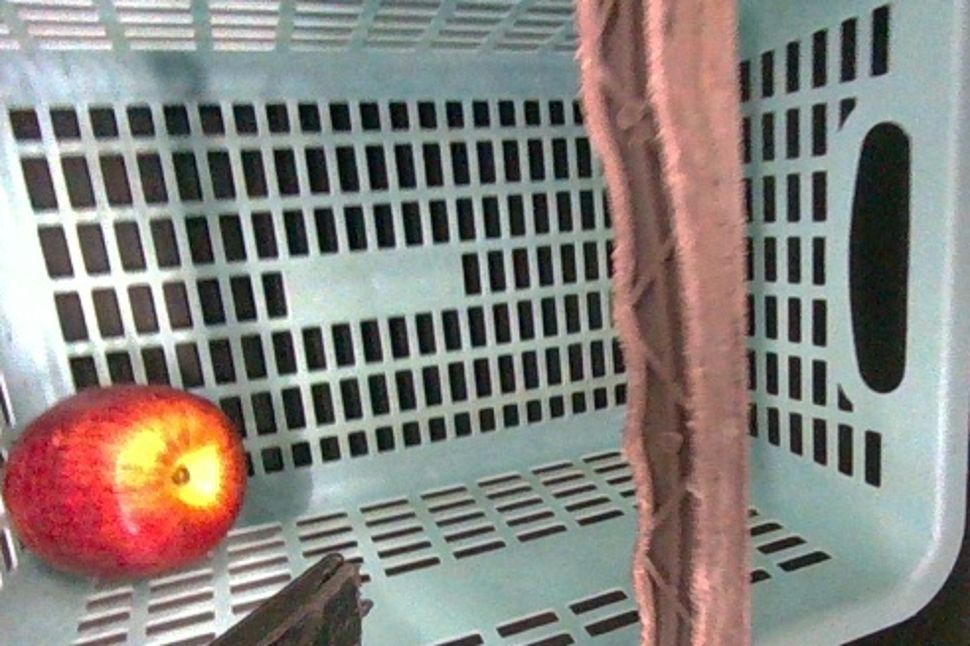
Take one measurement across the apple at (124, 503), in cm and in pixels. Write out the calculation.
Real span ≈ 7.1 cm
Opposite edges: (124, 386), (124, 577)
Apparent span = 577 - 386 = 191 px
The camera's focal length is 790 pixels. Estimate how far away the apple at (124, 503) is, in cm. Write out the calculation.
Depth = focal length × real span / apparent span = 790 × 7.1 / 191 = 29.4 cm
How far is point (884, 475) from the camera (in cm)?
33.0
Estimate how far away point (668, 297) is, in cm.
10.5
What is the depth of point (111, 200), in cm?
31.1
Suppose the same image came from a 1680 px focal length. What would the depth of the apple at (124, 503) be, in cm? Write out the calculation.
Depth = focal length × real span / apparent span = 1680 × 7.1 / 191 = 62.5 cm
